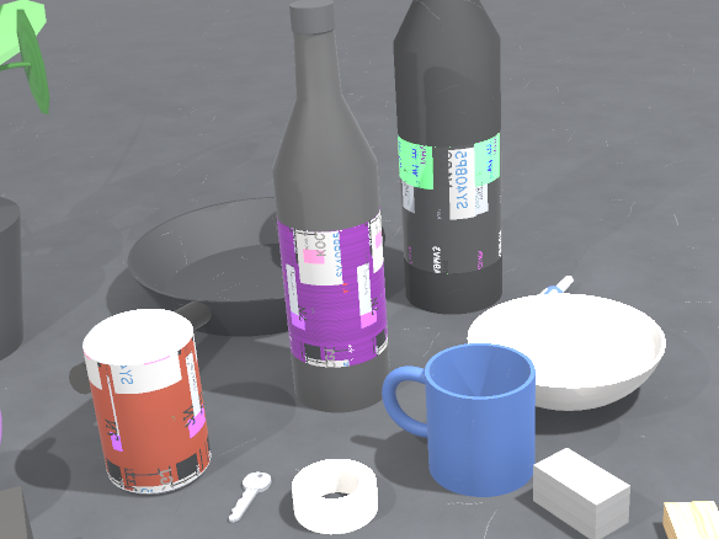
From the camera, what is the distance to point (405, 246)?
968 mm

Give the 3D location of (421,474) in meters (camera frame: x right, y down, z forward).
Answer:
(0.043, 0.141, 0.753)

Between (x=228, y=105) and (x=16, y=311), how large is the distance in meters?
0.720

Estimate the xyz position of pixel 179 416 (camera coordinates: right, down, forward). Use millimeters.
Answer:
(-121, 99, 731)

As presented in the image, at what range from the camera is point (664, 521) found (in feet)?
2.251

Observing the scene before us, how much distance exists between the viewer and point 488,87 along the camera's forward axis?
88.7 cm

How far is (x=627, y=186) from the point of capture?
1.209m

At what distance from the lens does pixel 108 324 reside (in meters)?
0.745

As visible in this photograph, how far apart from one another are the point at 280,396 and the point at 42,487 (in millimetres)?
192

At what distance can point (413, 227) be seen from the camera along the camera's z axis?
3.101 ft

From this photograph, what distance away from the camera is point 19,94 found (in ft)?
5.678

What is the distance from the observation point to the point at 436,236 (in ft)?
3.062

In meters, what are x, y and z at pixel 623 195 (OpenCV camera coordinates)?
(0.285, -0.080, 1.187)

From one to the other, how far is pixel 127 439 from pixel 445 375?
8.66 inches

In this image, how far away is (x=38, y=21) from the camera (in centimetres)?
90.7
